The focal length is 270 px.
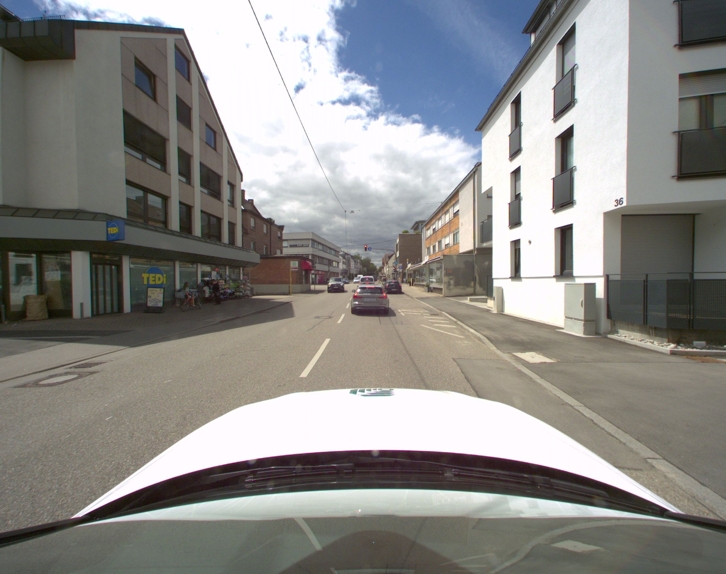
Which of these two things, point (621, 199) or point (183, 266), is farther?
point (183, 266)

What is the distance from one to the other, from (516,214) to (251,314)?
13295mm

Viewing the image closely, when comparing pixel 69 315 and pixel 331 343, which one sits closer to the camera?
pixel 331 343

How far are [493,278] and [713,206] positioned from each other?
7.43 metres

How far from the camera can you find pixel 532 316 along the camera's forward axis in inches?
407

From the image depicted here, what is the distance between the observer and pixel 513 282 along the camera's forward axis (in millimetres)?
11721

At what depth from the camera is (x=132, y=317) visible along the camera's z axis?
1115 centimetres

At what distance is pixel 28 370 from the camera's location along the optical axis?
5195 mm

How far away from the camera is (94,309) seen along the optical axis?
10808mm

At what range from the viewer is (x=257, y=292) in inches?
1245

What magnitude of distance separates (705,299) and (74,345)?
47.4ft

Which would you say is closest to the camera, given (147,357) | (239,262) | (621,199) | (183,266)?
(147,357)

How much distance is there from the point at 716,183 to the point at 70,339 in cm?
1633

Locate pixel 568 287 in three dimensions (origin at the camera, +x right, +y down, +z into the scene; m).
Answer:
(5.70, 0.07, 7.74)

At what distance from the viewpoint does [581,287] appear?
7.27 meters

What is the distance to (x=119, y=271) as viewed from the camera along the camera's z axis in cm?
1173

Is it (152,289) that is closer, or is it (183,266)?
(152,289)

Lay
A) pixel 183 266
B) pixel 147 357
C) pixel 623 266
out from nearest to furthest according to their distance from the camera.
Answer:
pixel 147 357 < pixel 623 266 < pixel 183 266

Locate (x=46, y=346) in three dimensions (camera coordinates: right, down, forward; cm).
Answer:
(-792, 150, 669)

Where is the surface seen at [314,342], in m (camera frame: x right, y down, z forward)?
(-1.37, 1.45, 7.02)

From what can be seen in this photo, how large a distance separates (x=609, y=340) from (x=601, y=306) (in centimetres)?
110

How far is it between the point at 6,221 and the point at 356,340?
41.6ft

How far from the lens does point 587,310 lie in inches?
282
